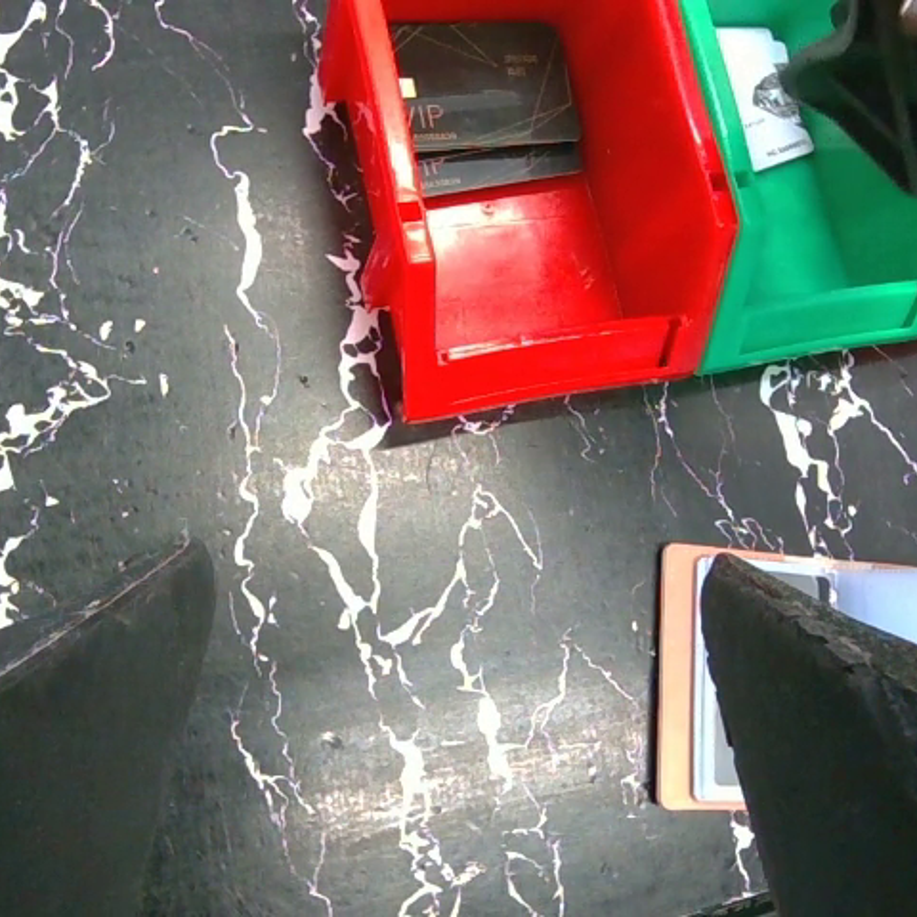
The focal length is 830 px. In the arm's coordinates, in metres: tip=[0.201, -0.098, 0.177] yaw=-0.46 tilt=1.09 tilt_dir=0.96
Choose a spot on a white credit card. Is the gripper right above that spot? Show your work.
White credit card: at (751, 52)
Where the gripper would land: (338, 595)
Error right in the picture: about 0.188 m
Error up in the picture: about 0.258 m
Picture right, in the arm's axes = (cos(yaw), sin(yaw)) = (cos(-0.46), sin(-0.46)) = (0.896, -0.444)
Picture up, in the arm's axes = (-sin(yaw), cos(yaw)) = (0.444, 0.896)
Move = error right * picture right + error up * picture up = 0.188 * (0.896, -0.444) + 0.258 * (0.444, 0.896) = (0.283, 0.148) m
New position = tip + move = (0.201, -0.098) + (0.283, 0.148) = (0.484, 0.050) m
Distance to move = sqrt(0.283^2 + 0.148^2) = 0.319 m
Lined up (within 0.02 m)? 0.319 >= 0.02, so no
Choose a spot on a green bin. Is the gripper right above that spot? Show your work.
Green bin: at (853, 253)
Where the gripper would land: (338, 595)
Error right in the picture: about 0.228 m
Error up in the picture: about 0.157 m
Picture right, in the arm's axes = (cos(yaw), sin(yaw)) = (cos(-0.46), sin(-0.46)) = (0.896, -0.444)
Picture up, in the arm's axes = (-sin(yaw), cos(yaw)) = (0.444, 0.896)
Move = error right * picture right + error up * picture up = 0.228 * (0.896, -0.444) + 0.157 * (0.444, 0.896) = (0.274, 0.039) m
New position = tip + move = (0.201, -0.098) + (0.274, 0.039) = (0.475, -0.059) m
Distance to move = sqrt(0.274^2 + 0.039^2) = 0.277 m
Lined up (within 0.02 m)? 0.277 >= 0.02, so no
